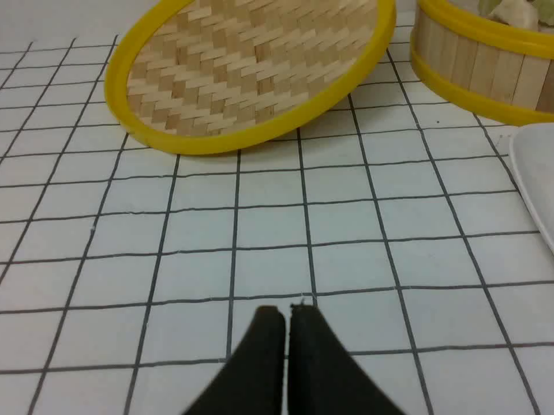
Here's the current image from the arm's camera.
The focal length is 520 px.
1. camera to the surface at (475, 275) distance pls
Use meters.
0.301
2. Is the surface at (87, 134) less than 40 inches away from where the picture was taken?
Yes
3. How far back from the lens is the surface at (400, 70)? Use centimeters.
48.7
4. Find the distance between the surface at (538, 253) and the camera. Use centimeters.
31.0
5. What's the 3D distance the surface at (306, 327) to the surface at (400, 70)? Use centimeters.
42.7
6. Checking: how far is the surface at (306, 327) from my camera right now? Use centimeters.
10.2
